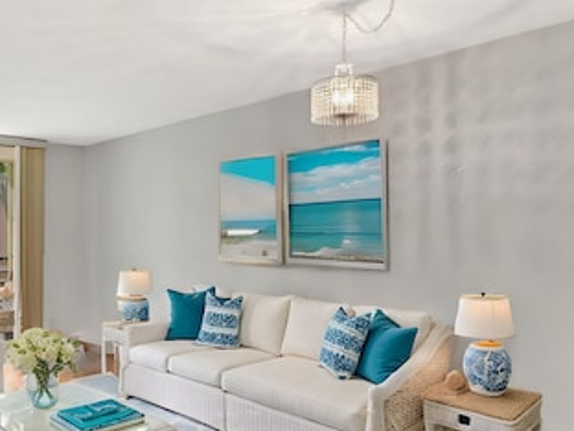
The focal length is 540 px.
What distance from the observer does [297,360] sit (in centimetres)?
385

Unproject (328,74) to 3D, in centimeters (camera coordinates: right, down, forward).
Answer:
(26, -100, 397)

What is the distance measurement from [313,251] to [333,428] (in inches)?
60.0

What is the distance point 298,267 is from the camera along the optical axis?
4.44 m

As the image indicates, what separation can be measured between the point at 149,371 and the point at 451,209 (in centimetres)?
248

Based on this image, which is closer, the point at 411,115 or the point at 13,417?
the point at 13,417

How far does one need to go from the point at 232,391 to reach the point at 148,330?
3.77ft

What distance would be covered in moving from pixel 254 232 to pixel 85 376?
7.03ft

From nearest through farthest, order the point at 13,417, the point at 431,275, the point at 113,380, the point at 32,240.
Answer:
the point at 13,417 < the point at 431,275 < the point at 113,380 < the point at 32,240

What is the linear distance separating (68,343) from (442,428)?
216 centimetres

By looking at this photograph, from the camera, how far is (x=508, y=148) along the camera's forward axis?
11.2 ft

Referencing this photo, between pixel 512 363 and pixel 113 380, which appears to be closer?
pixel 512 363

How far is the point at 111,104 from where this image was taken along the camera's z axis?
447 centimetres

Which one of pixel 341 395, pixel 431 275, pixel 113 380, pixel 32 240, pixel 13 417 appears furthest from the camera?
pixel 32 240

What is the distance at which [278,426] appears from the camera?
10.9 ft

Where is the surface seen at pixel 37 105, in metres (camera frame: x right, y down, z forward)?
(-2.15, -0.94, 4.37)

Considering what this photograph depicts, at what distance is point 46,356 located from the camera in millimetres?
2747

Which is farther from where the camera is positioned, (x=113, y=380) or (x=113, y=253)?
(x=113, y=253)

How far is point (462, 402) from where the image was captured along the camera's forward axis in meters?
2.99

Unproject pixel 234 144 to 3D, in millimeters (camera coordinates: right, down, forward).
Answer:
(-494, -634, 4869)

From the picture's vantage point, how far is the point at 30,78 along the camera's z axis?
11.8 ft

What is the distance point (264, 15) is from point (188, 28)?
42cm

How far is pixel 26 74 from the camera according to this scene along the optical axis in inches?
138
